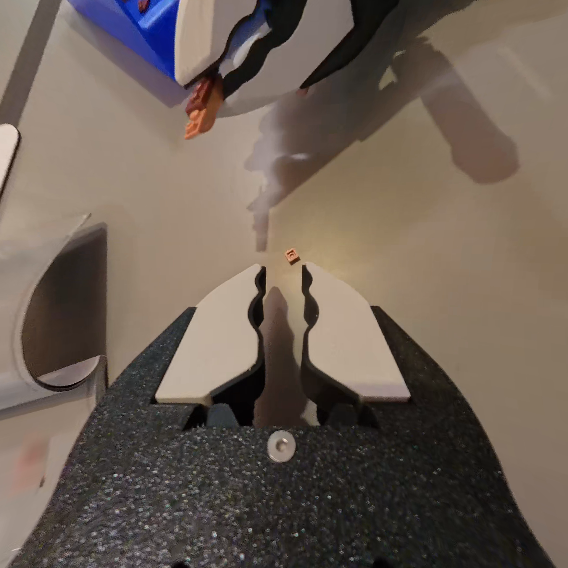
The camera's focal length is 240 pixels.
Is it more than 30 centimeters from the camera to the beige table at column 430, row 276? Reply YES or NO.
NO
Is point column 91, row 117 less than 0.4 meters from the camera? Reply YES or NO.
YES
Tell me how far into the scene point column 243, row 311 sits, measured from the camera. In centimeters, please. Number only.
9.2
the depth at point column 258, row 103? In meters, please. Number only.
0.131
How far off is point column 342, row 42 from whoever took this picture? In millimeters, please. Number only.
131
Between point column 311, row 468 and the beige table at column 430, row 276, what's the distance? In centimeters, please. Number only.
13.8
